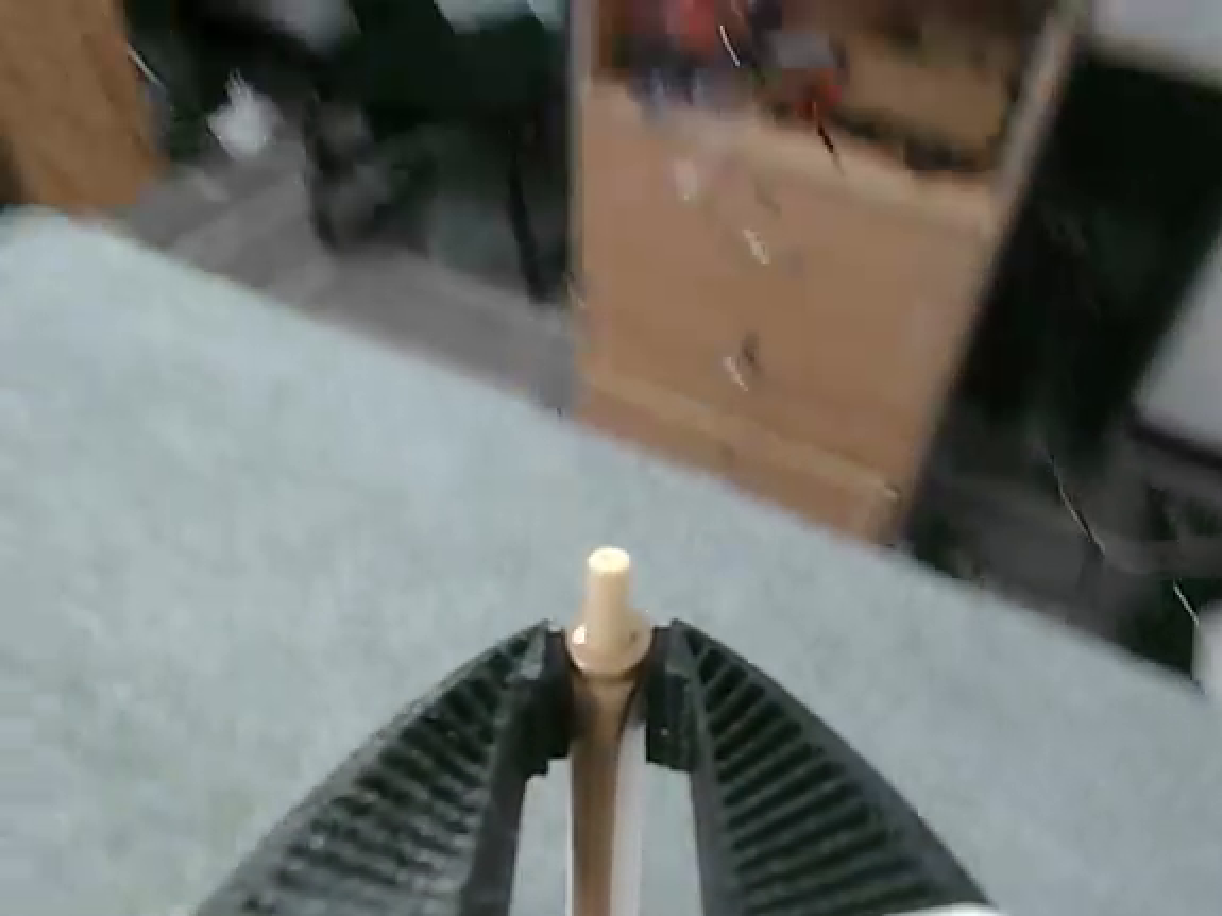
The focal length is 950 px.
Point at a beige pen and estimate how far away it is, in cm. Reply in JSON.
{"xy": [606, 617], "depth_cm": 12.9}
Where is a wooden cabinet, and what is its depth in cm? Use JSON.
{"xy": [808, 256], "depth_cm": 121.4}
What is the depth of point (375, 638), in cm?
46.0
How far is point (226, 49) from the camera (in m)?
2.341
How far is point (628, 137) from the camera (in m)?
1.217
